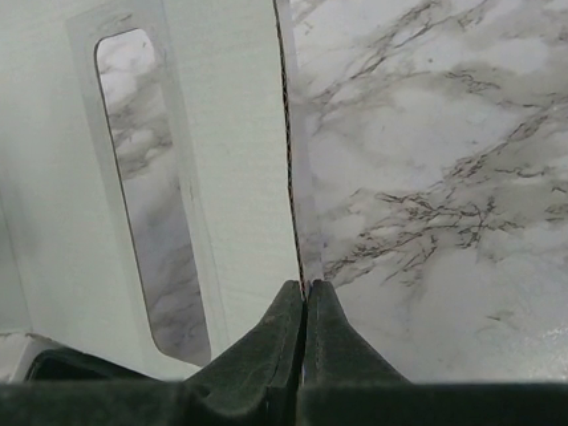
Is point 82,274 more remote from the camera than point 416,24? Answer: No.
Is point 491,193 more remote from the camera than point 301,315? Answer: Yes.
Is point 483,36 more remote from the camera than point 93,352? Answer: Yes.
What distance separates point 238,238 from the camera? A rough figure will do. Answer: ~8 inches.
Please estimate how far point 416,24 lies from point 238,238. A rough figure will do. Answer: ~11 inches.
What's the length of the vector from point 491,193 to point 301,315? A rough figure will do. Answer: ~10 inches.
